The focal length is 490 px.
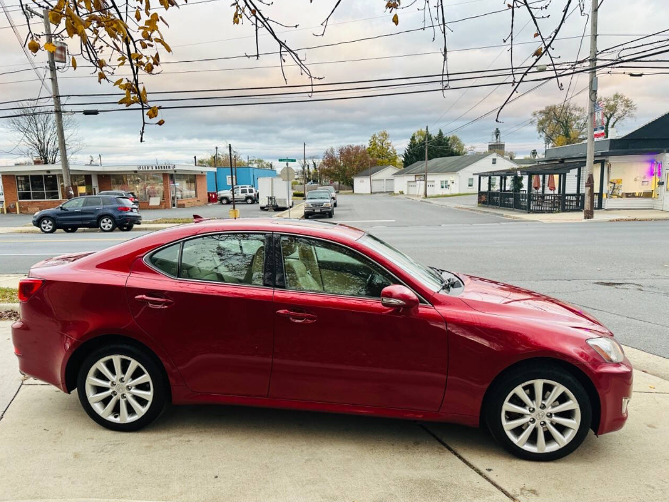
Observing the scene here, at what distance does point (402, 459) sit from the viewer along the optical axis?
327 centimetres

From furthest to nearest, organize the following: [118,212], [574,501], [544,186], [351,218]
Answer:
[544,186]
[351,218]
[118,212]
[574,501]

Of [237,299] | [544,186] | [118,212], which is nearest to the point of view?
[237,299]

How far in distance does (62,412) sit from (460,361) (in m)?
3.15

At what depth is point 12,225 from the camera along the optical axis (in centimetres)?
2754

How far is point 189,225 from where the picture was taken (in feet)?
13.0

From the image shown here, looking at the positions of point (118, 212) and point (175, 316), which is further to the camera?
point (118, 212)

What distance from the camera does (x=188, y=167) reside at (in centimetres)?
4370

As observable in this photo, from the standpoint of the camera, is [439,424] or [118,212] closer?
[439,424]

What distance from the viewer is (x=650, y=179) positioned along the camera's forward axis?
30293mm

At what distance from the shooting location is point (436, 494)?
288 cm

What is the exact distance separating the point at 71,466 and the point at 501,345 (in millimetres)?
2891

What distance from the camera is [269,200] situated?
37473 millimetres

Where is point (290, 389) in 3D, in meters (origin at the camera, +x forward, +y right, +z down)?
(3.46, -0.31, 0.97)

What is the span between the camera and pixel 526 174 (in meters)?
33.7

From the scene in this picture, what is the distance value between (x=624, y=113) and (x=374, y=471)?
7320 centimetres

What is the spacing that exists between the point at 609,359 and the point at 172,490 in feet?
9.43

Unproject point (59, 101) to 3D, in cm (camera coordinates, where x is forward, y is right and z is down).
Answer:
(2079, -1160, -631)

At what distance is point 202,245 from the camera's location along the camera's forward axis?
12.2ft

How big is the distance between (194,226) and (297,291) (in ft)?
3.44

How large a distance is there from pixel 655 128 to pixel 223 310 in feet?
114

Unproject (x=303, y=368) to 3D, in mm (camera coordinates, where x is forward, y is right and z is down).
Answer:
(3411, -216, 810)
